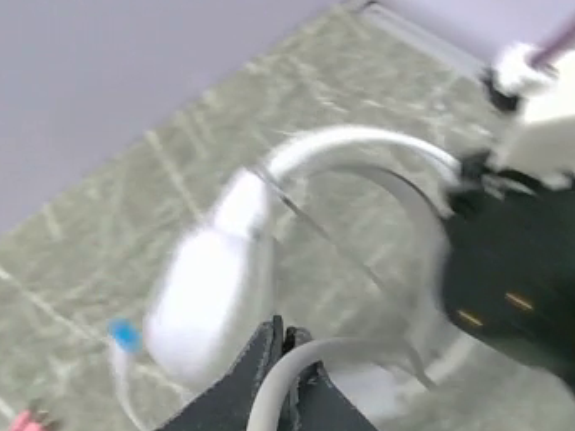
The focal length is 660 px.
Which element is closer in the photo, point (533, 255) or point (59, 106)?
point (533, 255)

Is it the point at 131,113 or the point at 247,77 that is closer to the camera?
the point at 131,113

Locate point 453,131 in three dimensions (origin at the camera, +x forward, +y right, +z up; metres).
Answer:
(0.772, 0.195, 0.097)

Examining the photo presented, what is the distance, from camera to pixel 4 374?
25.39 inches

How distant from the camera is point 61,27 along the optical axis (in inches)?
26.43

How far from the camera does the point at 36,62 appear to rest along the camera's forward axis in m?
0.673

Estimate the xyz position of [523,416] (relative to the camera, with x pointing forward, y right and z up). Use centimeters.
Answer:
(56.4, 21.1, -17.9)

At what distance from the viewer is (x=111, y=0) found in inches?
27.32

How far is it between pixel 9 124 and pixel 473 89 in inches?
20.86

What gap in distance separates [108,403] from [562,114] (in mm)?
486

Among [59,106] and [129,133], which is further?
[129,133]

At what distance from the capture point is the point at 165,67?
2.596 ft

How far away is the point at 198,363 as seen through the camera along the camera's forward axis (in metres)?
0.366

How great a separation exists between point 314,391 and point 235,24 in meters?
0.782

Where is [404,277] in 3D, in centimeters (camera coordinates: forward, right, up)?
(66.2, 12.0, -6.4)

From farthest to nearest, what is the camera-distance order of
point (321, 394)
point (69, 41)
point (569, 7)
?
point (569, 7), point (69, 41), point (321, 394)

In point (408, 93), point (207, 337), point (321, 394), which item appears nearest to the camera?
point (321, 394)

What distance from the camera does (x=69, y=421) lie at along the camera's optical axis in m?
0.609

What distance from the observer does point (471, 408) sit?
575mm

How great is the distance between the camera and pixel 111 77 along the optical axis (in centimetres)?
74.7

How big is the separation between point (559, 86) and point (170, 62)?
22.30 inches

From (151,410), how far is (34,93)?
0.344m

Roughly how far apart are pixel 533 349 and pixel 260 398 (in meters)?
0.179
